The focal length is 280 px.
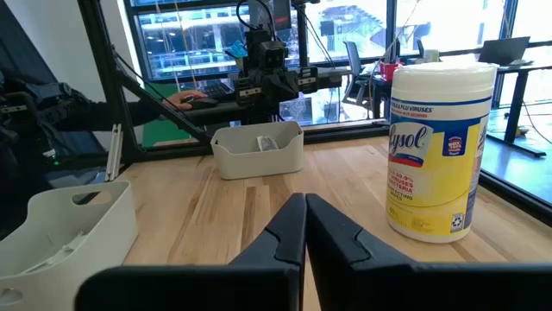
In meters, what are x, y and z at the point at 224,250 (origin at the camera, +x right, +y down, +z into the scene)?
(-0.076, 0.128, 0.376)

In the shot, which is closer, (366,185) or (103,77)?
(366,185)

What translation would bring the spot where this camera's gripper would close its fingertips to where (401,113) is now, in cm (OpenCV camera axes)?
(12.9, -6.7, 21.5)

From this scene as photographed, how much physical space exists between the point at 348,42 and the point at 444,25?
3.919 ft

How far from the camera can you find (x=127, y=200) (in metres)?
0.389

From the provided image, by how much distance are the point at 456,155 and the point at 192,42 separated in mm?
3669

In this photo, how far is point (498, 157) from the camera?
263.7 cm

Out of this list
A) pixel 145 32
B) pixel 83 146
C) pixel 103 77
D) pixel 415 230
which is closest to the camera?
pixel 415 230

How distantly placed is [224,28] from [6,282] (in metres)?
3.643

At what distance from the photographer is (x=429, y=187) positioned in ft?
1.068

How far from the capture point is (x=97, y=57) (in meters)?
0.651

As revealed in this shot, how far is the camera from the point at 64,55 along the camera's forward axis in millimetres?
2866

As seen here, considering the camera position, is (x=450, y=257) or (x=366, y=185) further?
(x=366, y=185)

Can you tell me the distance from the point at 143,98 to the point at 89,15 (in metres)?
0.207

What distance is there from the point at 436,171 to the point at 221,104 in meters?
0.897

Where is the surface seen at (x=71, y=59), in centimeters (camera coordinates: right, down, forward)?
(-219.8, -100.6, 288.5)

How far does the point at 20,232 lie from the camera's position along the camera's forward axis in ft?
1.178

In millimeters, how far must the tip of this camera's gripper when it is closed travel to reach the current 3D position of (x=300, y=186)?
430

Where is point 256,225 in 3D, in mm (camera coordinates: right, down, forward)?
(-37, 107, 425)

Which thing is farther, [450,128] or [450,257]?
[450,257]

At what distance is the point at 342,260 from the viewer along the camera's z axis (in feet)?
0.197

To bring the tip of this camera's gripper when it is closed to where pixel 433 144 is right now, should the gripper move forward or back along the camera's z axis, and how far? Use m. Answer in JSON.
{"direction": "forward", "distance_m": 0.198}

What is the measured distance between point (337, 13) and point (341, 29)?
192mm

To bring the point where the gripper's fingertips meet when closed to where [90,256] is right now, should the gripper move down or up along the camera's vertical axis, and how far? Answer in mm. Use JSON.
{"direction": "down", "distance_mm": 88}

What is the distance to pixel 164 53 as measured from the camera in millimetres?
3445

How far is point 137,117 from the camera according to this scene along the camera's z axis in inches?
29.96

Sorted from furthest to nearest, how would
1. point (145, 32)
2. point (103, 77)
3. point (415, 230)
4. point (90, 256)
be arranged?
point (145, 32)
point (103, 77)
point (415, 230)
point (90, 256)
